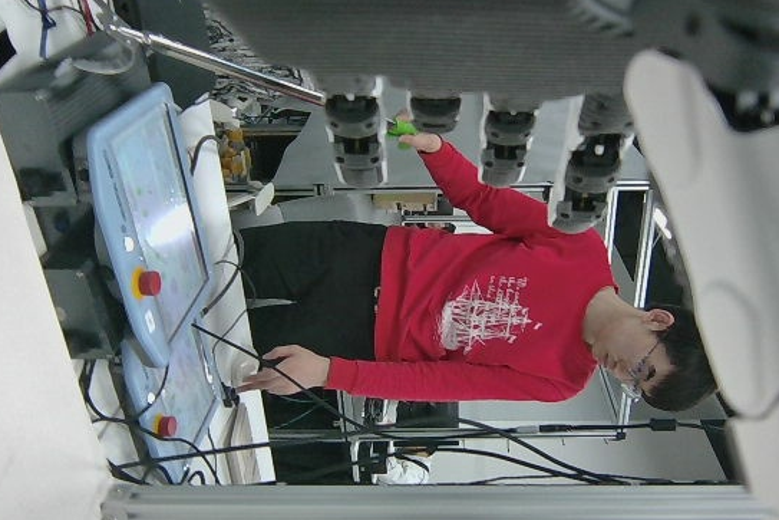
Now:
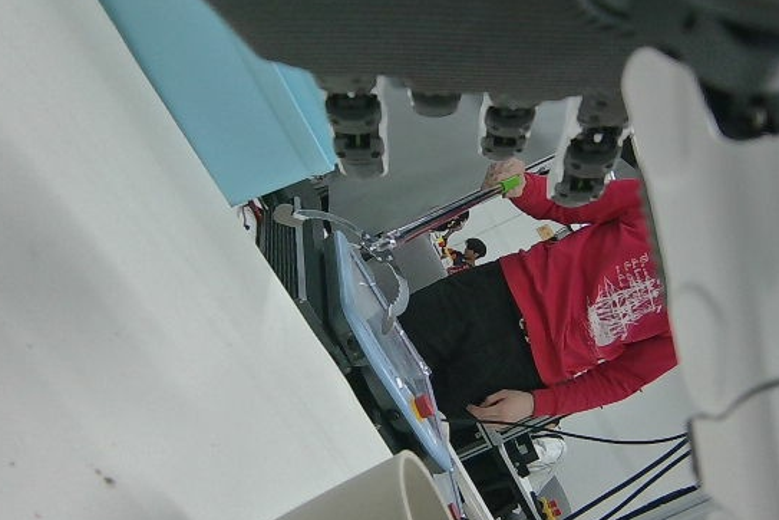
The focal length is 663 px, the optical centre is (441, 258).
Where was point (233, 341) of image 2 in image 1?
out of view
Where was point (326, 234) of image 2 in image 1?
[148, 82]
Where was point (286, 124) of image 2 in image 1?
out of view
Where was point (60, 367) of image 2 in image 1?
out of view
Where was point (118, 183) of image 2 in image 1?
out of view
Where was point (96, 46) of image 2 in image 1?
out of view
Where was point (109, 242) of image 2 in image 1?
out of view
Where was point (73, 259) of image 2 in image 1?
out of view
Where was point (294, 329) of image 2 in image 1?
out of view
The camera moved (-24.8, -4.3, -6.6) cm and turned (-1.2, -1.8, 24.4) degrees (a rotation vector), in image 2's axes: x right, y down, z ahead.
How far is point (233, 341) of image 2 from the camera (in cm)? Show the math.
Same point in image 1: out of view, so can't triangulate
Depth ≈ 41.9 cm
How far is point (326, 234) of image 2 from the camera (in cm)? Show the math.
Same point in image 1: (148, 82)
Lens distortion: small
Without the rotation = (148, 82) rotated by (1.2, 1.8, -24.4) degrees = (122, 201)
Disparity in x = 122 - 326 = -204 px
Pixels from centre = 122 - 441 = -319 px
Depth = (focal length · move right - pixels from centre · move ahead) / disparity = (663 · (-24.8) - (-319) · (-6.6)) / (-204) = (-16442.4 - 2105.4) / (-204) = -18547.8 / (-204) = 90.9 cm
